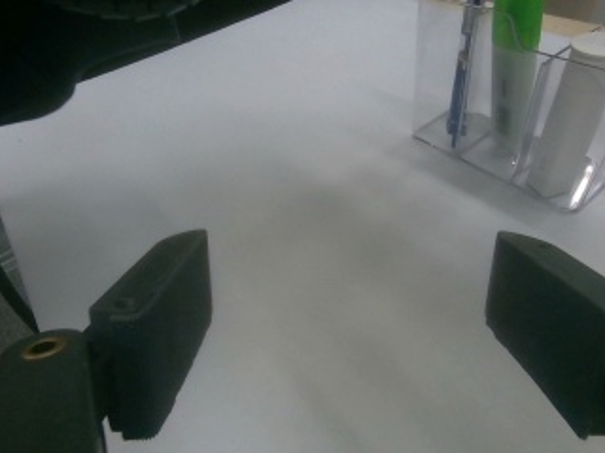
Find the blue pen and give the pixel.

(x=460, y=65)

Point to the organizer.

(x=564, y=142)

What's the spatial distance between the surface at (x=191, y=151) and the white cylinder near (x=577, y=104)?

I get 26.1 centimeters.

